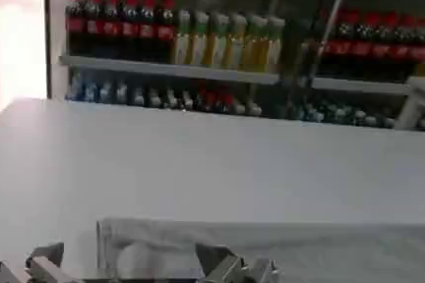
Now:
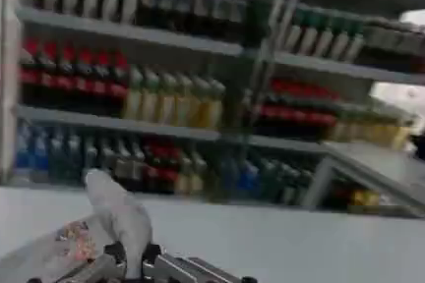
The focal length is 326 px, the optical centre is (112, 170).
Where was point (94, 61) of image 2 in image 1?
[141, 4]
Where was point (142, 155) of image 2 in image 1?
[192, 103]
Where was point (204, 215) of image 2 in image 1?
[238, 125]
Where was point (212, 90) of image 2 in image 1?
[270, 27]
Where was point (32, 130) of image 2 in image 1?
[82, 82]
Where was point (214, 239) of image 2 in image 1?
[246, 142]
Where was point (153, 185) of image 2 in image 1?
hidden
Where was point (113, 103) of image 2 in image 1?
[161, 48]
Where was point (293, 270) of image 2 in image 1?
[333, 170]
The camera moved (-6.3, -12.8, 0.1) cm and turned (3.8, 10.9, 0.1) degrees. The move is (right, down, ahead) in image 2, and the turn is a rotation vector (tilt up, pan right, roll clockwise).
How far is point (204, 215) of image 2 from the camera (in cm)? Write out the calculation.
Same point in image 1: (238, 125)
Lens distortion: small
With the camera's turn undone = (238, 125) rotated by (-3.8, -10.9, -0.1) degrees = (170, 149)
Parallax in y = 149 - 215 = -66 px
Pixels from centre = 149 - 170 = -21 px
Depth = (focal length × move down - pixels from centre × move ahead) / parallax = (326 × (-12.8) - (-21) × 0.1) / (-66) = (-4172.8 - (-2.1)) / (-66) = -4170.7 / (-66) = 63.2 cm
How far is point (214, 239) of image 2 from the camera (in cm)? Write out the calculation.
Same point in image 1: (246, 142)
Lens distortion: small
With the camera's turn undone = (246, 142) rotated by (-3.8, -10.9, -0.1) degrees = (178, 165)
Parallax in y = 165 - 239 = -74 px
Pixels from centre = 165 - 170 = -5 px
Depth = (focal length × move down - pixels from centre × move ahead) / parallax = (326 × (-12.8) - (-5) × 0.1) / (-74) = (-4172.8 - (-0.5)) / (-74) = -4172.3 / (-74) = 56.4 cm
